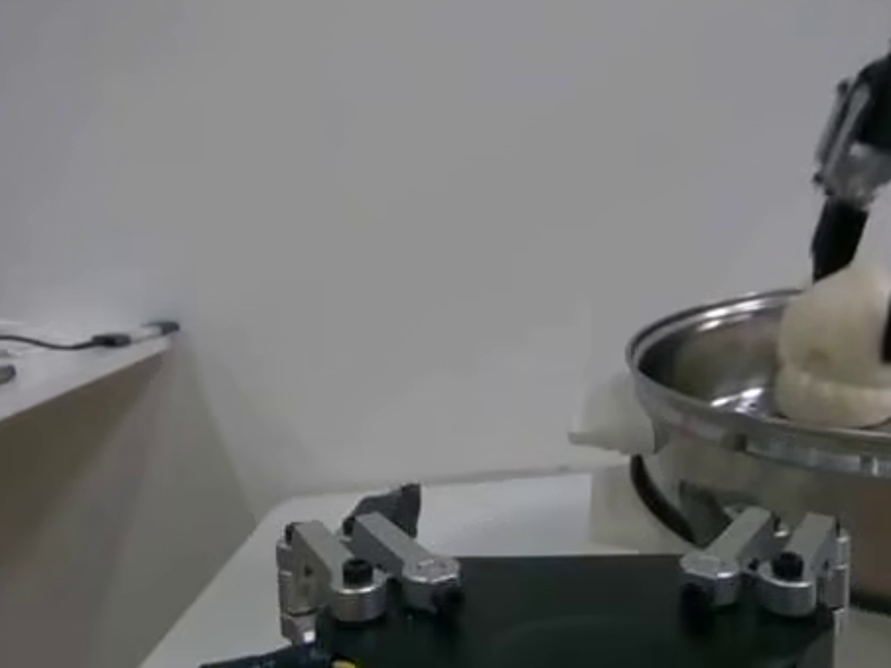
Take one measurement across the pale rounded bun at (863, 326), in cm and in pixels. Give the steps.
Actual size ≈ 5.7 cm
Opposite edges: (854, 385), (874, 267)
Apparent size = √((874 - 854)² + (385 - 267)²) = 120 px
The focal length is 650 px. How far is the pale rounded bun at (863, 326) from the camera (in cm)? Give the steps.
Depth = focal length · actual size / apparent size = 650 · 5.7 / 120 = 30.9 cm
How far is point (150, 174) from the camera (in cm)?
67.1
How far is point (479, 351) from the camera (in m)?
0.701
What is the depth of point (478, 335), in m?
0.697
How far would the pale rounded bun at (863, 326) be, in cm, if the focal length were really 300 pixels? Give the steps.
Depth = focal length · actual size / apparent size = 300 · 5.7 / 120 = 14.2 cm
